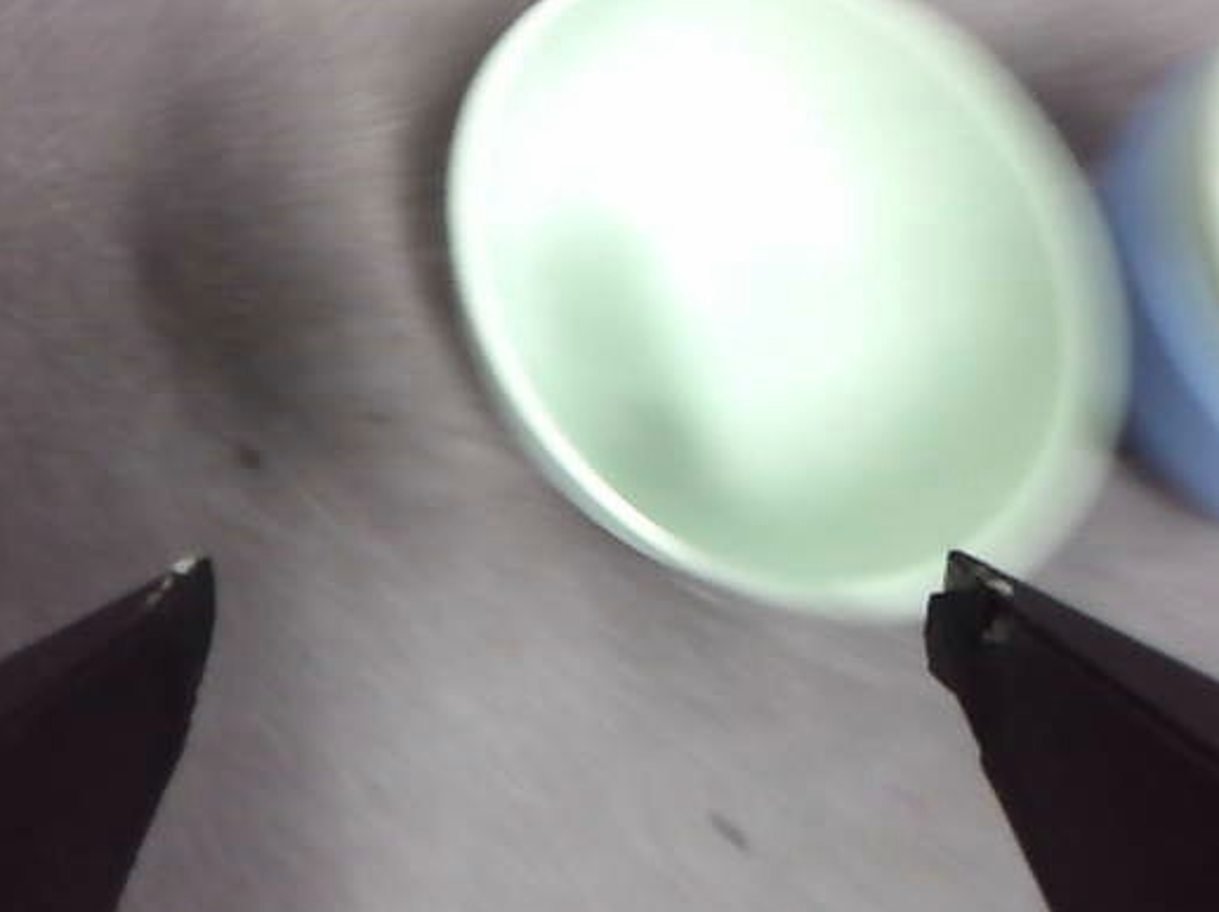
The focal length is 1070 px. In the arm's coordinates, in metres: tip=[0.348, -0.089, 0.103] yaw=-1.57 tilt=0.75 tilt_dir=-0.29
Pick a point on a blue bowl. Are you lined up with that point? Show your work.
Blue bowl: at (1203, 423)
Where the gripper would land if lowered vertically: (456, 667)
Gap right in the image ≈ 0.165 m
Gap up in the image ≈ 0.054 m
Image right, in the arm's axes = (cos(yaw), sin(yaw)) = (cos(-1.57), sin(-1.57)) = (0.001, -1.000)
Image up, in the arm's axes = (-sin(yaw), cos(yaw)) = (1.000, 0.001)
Move = gap right × image right + gap up × image up = 0.165 × (0.001, -1.000) + 0.054 × (1.000, 0.001) = (0.054, -0.165) m
Goal = tip + move = (0.348, -0.089) + (0.054, -0.165) = (0.402, -0.254) m
Length of the move = √(0.054² + (-0.165)²) = 0.174 m
Lined up (within 0.02 m)? 0.174 ≥ 0.02, so no
